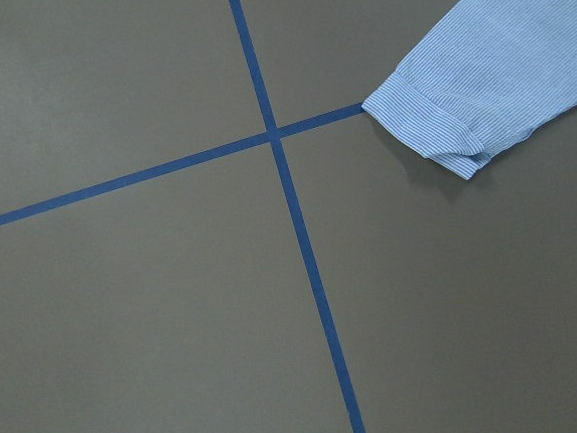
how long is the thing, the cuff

~0.111 m.

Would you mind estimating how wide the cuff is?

~0.042 m.

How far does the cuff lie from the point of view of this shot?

~0.401 m.

